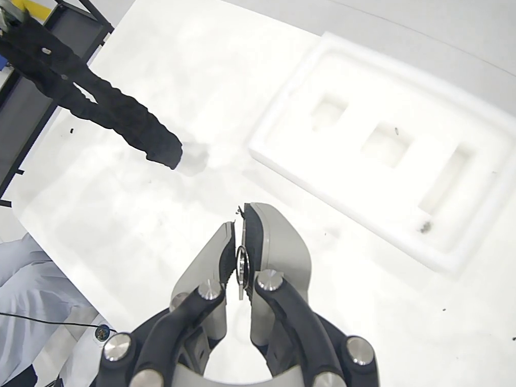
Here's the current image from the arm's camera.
Q: Tell me how long the white foam tray at x=416, y=159 is, end to end. Report lengths in centimeters. Number only.
A: 32.3
Q: Before I pick it up, is the white foam tray at x=416, y=159 wider than 40 cm? (Y/N)
A: N
